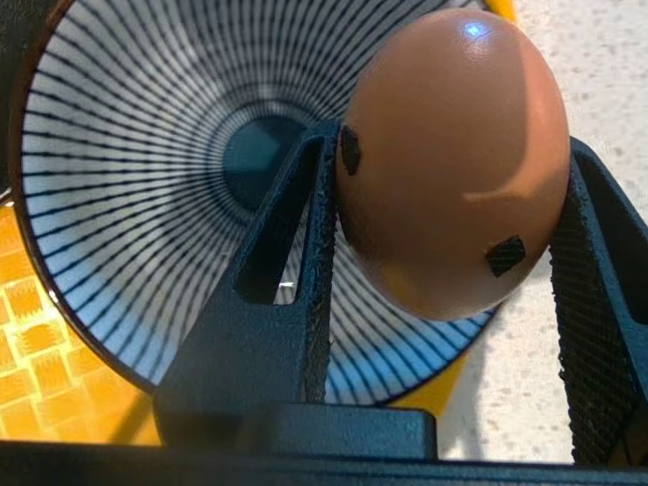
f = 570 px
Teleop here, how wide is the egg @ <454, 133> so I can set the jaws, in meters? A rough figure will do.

~0.04 m

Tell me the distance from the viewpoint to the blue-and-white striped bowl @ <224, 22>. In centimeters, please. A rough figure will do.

~14 cm

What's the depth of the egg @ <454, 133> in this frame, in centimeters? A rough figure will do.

~9 cm

